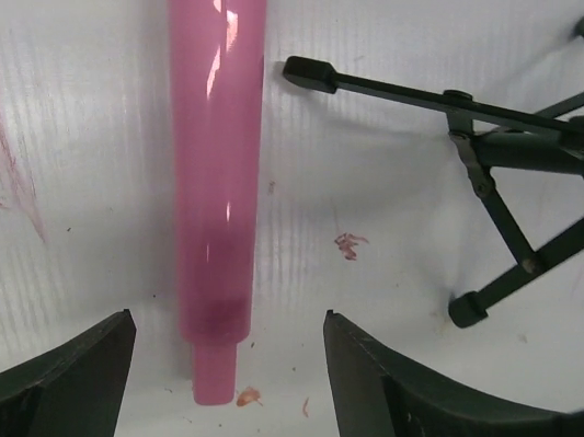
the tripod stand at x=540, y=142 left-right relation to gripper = Right
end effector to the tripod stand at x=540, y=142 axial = 54 millimeters
